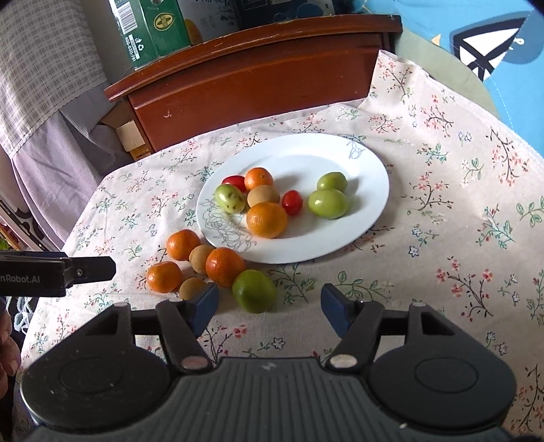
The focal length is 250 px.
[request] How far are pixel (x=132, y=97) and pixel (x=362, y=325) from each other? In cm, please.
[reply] It's about 46.6 cm.
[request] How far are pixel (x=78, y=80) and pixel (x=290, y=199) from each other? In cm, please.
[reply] It's about 64.0 cm.
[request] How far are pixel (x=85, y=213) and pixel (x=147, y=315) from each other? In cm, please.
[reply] It's about 41.1 cm.
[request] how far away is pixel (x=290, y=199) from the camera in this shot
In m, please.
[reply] Around 0.235 m.
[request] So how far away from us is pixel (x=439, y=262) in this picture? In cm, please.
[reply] About 17.0 cm.
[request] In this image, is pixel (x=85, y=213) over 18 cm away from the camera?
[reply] Yes
